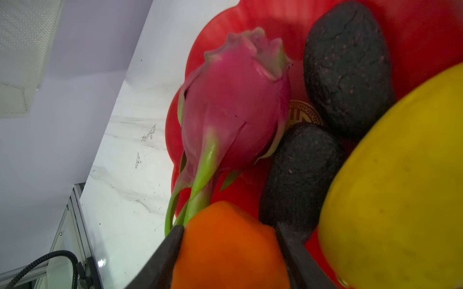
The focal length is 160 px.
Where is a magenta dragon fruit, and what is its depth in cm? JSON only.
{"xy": [235, 93], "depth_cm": 10.6}
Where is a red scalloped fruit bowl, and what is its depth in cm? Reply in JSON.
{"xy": [418, 51], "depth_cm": 10.6}
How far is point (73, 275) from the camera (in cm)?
34.5
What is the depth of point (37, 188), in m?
0.43
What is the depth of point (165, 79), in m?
0.29
